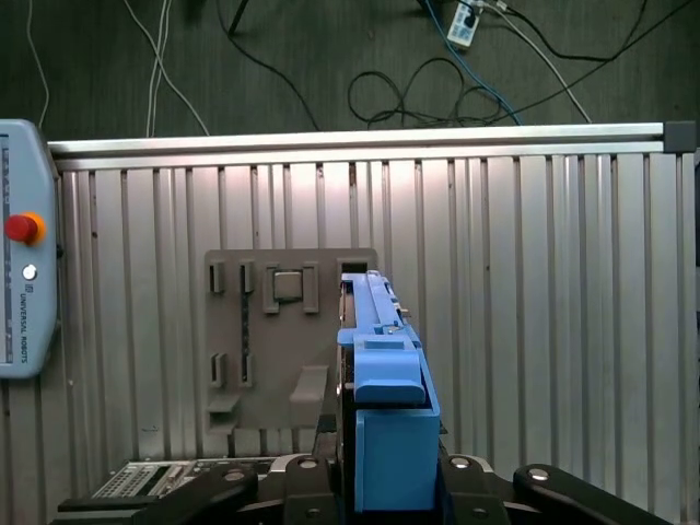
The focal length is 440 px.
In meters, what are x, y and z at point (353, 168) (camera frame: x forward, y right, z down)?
(0.532, 0.008, -0.121)

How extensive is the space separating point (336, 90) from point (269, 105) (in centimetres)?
21.5

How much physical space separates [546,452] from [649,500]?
0.468ft

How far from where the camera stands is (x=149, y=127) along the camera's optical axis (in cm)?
136.5

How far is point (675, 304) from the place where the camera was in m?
0.53

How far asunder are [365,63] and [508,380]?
1.14 meters

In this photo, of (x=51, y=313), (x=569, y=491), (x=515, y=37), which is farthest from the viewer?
(x=515, y=37)

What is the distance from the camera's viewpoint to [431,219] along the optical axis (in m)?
0.53

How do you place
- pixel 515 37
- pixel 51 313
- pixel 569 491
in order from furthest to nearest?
pixel 515 37 → pixel 51 313 → pixel 569 491

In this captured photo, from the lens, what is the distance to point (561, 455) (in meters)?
0.53

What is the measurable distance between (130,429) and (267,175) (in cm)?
35.7

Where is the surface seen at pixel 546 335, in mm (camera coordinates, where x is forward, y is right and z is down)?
(530, 244, 83)

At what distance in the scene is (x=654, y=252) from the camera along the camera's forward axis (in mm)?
528

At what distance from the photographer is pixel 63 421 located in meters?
0.53

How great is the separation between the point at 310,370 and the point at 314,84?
43.06 inches

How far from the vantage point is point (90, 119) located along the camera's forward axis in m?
1.37

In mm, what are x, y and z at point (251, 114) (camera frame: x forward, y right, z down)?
(1359, -303, -481)

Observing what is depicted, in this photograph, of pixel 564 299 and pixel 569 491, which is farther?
pixel 564 299

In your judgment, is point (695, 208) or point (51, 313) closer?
point (51, 313)

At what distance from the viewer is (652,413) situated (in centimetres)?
53.1

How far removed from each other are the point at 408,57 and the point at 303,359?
1159 mm

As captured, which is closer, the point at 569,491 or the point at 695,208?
the point at 569,491

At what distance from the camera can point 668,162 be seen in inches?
20.71
